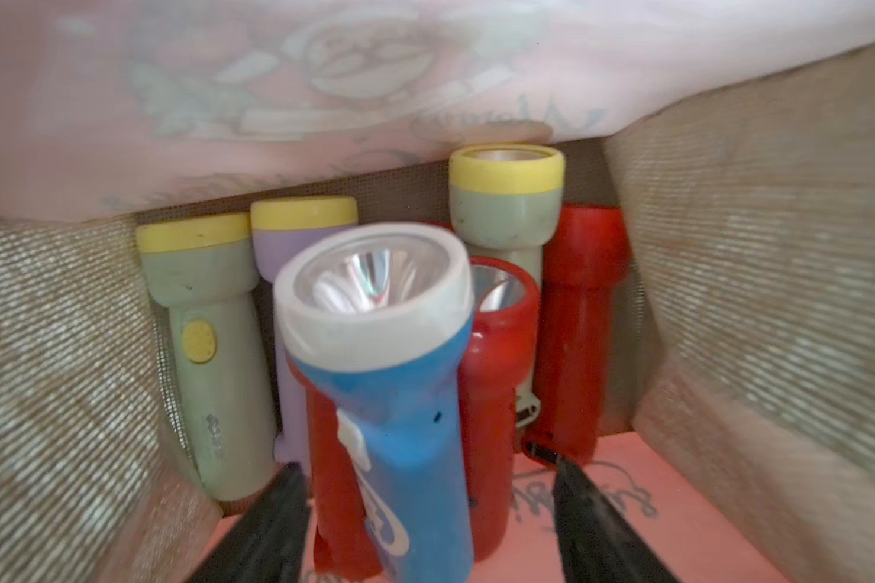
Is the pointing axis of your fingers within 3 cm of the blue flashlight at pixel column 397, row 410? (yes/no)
yes
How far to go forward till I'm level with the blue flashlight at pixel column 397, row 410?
9 mm
